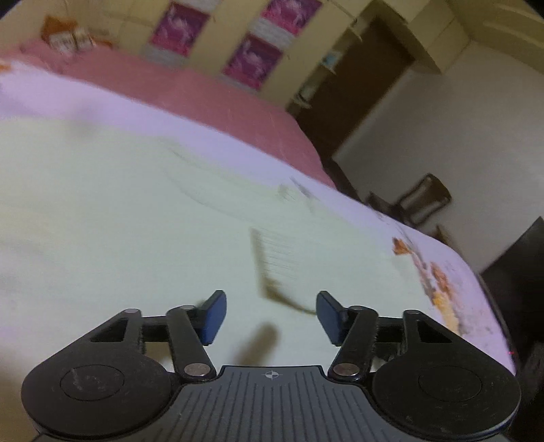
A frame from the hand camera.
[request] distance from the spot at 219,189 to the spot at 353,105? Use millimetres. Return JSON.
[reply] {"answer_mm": 3213}
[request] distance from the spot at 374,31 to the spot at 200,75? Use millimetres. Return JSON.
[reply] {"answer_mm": 2191}
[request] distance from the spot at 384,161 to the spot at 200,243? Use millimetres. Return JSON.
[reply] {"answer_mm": 3041}
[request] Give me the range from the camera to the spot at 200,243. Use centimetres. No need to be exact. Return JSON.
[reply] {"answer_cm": 19}
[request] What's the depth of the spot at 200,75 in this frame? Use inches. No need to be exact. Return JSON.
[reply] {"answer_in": 53}
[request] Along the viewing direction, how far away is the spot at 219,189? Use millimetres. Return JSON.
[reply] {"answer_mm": 240}
